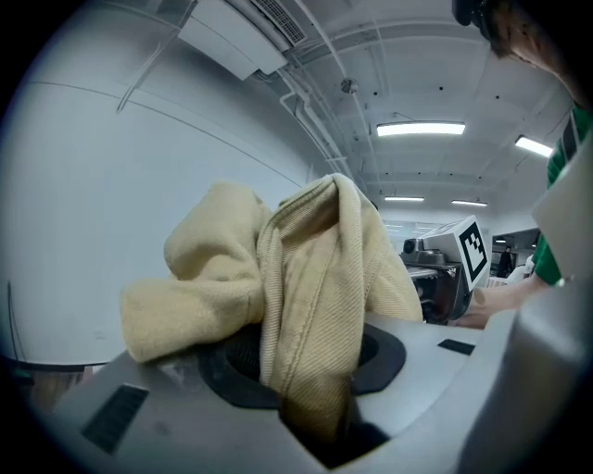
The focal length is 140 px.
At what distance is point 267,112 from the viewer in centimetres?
149.2

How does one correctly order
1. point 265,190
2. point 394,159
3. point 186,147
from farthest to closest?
point 394,159 → point 265,190 → point 186,147

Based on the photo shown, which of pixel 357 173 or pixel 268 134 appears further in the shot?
pixel 357 173

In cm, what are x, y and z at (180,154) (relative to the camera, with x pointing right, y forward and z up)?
(-95.0, 83.6, 66.1)

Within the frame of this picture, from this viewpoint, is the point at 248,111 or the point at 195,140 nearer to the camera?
the point at 195,140

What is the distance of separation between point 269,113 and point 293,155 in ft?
2.366

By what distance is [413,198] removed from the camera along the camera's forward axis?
11.202 ft

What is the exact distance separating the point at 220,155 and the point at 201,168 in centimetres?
23.0

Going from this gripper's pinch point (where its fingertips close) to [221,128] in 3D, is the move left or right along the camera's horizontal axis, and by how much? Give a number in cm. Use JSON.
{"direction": "left", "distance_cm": 75.5}

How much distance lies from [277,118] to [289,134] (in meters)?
0.328

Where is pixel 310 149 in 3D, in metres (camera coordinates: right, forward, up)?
(0.246, 2.470, 1.683)

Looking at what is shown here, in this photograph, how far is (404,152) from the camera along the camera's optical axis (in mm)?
2667

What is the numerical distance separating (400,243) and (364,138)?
367.8cm

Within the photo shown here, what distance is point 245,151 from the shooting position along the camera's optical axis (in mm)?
1347

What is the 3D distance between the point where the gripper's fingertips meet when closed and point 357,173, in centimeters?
443.6

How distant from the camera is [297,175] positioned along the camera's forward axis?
86.51 inches

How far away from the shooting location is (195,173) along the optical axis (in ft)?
3.189

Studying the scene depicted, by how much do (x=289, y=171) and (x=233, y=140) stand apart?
3.150 feet

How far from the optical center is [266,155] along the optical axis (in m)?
1.609

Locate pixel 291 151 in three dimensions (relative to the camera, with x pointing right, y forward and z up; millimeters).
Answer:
(-106, 2003, 1327)

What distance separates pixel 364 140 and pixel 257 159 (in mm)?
2701

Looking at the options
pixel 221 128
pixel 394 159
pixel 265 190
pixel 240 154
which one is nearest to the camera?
pixel 221 128

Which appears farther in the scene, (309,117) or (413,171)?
(413,171)

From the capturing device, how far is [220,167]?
1.160 metres

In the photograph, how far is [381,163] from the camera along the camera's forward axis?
3393mm

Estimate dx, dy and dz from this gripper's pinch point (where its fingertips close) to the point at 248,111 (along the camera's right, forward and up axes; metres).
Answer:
(-0.585, 1.162, 1.513)
